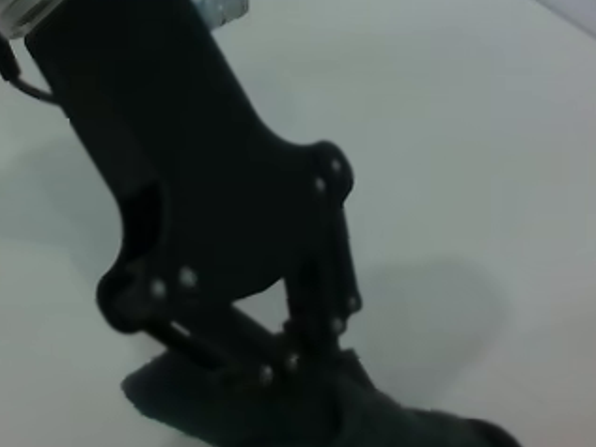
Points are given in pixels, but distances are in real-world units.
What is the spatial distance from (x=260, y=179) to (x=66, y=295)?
0.16 meters

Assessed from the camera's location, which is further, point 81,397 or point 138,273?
point 81,397

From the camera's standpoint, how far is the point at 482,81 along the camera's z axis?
58.3 cm

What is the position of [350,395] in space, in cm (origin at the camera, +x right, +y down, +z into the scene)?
(1.5, 4.8, 32.0)

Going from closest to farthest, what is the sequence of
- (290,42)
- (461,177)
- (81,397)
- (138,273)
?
(138,273) < (81,397) < (461,177) < (290,42)

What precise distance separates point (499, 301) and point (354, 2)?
0.26 meters

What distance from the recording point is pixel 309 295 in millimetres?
316

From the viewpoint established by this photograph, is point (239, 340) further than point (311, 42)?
No

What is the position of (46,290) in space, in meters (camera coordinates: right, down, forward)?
(-0.097, 0.026, 0.435)

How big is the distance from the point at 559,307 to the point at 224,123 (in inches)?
7.88

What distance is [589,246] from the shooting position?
1.560 ft

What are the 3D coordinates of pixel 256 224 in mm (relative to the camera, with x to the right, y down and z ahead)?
(-11, 0, 294)

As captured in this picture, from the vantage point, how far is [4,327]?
0.42 metres

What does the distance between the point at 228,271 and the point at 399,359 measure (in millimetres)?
142

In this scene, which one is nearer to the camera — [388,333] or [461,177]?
[388,333]

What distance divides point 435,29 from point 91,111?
369mm

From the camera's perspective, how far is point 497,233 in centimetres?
47.9

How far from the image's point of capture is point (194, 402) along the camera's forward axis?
1.003 feet

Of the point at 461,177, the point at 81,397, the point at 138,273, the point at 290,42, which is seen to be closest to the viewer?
the point at 138,273

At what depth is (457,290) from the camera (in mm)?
449

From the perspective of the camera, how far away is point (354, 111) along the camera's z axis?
0.55 metres

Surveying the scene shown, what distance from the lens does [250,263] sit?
29.2cm

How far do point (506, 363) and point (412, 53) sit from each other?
0.23 metres
